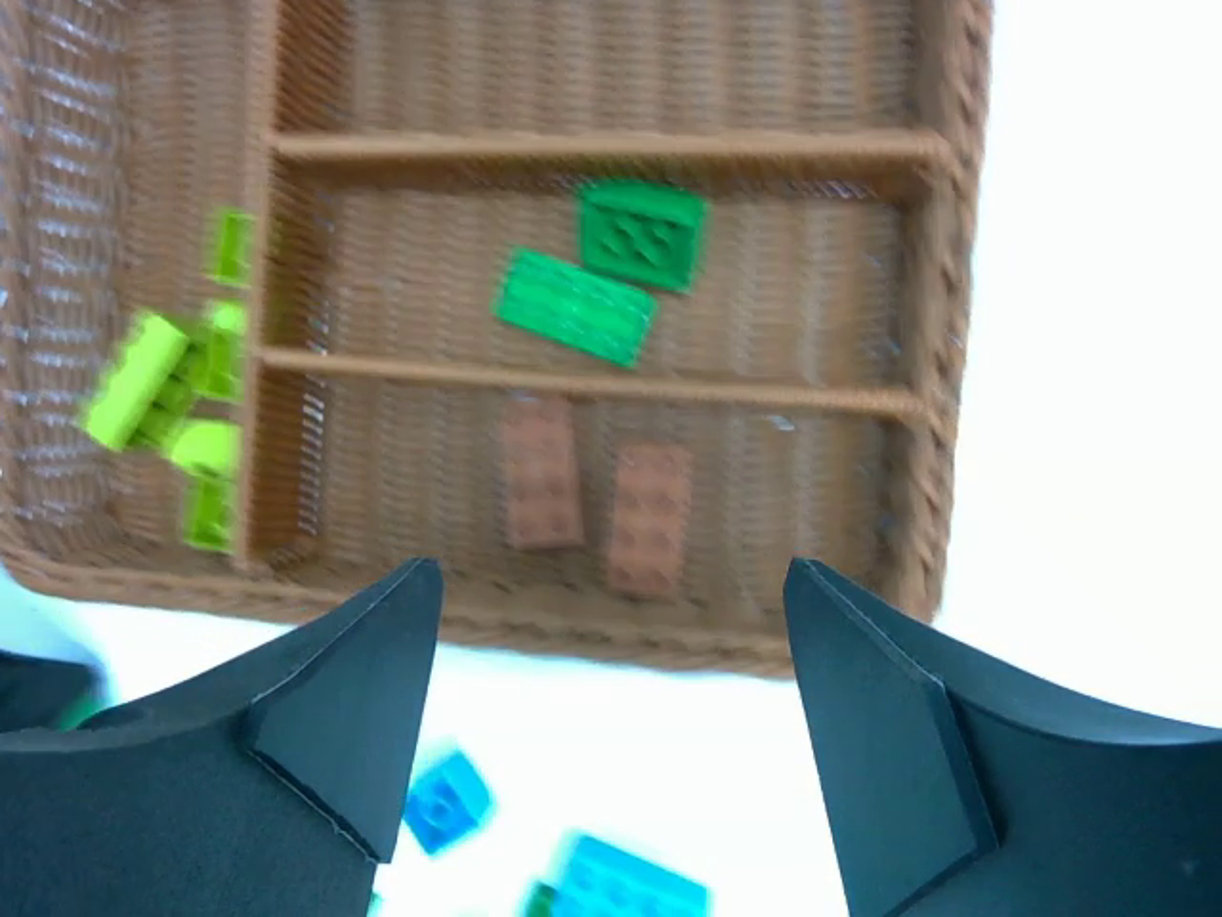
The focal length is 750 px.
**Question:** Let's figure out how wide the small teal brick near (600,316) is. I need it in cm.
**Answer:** 3.1

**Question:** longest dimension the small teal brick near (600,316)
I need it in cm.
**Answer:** 6.6

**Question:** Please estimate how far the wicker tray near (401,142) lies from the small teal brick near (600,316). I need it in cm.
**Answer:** 10.2

